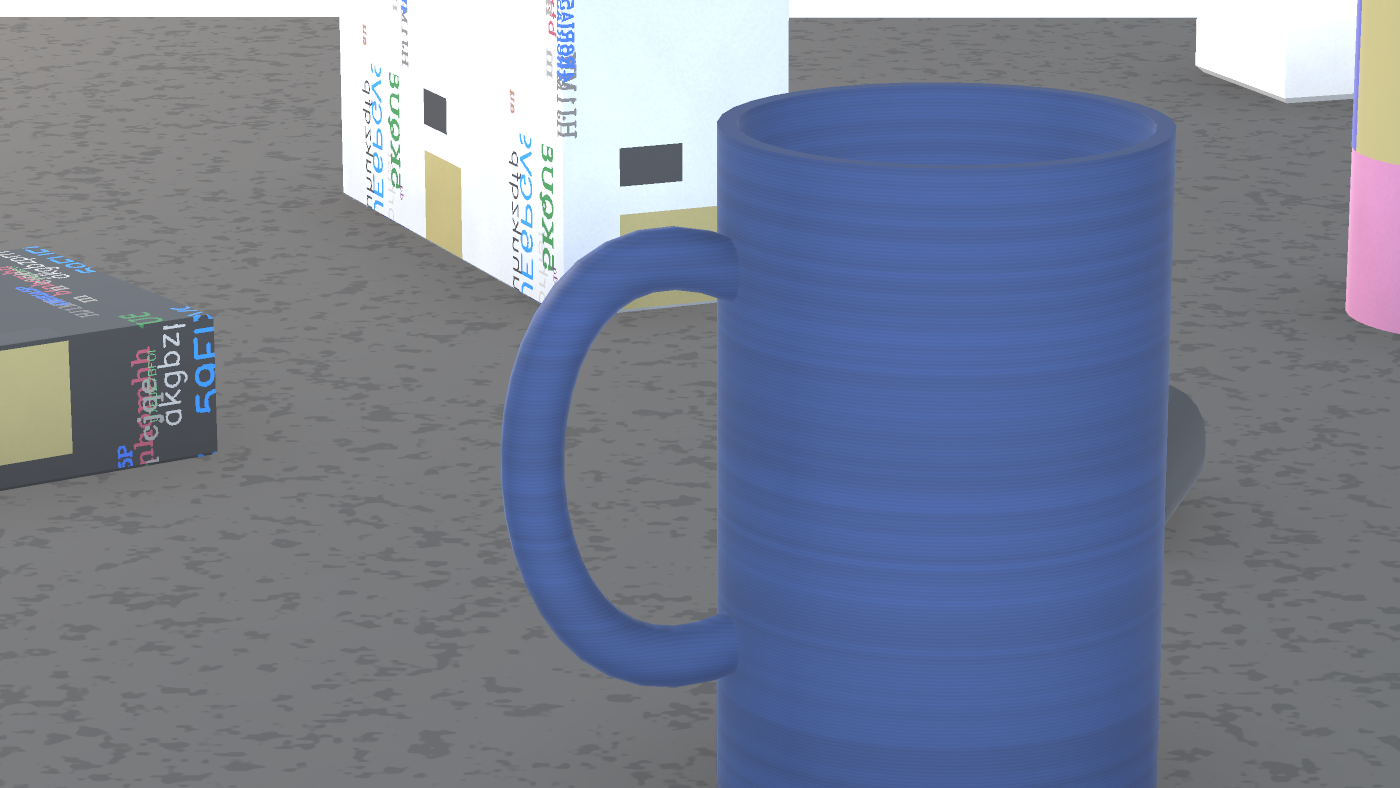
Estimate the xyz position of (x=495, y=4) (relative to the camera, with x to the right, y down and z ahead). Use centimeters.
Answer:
(-5.0, -9.4, 100.6)

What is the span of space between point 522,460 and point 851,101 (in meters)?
0.09

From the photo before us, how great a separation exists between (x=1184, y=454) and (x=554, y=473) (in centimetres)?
20.5

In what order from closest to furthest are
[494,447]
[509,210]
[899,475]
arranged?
[899,475], [494,447], [509,210]

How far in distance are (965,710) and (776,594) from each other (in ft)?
0.11

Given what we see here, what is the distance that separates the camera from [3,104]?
4.119 feet

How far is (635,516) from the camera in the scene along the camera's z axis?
2.705 ft

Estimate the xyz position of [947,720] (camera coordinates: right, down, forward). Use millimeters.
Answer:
(38, 50, 637)

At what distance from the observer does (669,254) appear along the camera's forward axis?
63.6cm

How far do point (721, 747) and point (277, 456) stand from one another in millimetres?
224

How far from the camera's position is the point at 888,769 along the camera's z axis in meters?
0.64

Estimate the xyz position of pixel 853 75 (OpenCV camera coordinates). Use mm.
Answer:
(48, -100, 1303)

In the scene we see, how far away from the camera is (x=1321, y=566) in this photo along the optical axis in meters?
0.79

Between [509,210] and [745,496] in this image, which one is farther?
[509,210]

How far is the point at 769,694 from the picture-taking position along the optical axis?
2.131 ft

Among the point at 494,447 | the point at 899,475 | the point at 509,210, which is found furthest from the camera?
the point at 509,210

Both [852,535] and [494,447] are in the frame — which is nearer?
[852,535]

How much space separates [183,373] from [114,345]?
0.02 metres

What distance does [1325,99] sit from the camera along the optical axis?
1260 mm

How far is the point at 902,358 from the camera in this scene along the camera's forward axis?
62.3 cm

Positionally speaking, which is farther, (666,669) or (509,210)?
(509,210)

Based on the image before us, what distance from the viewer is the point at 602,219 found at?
38.76 inches

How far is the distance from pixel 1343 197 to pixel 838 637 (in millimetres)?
516
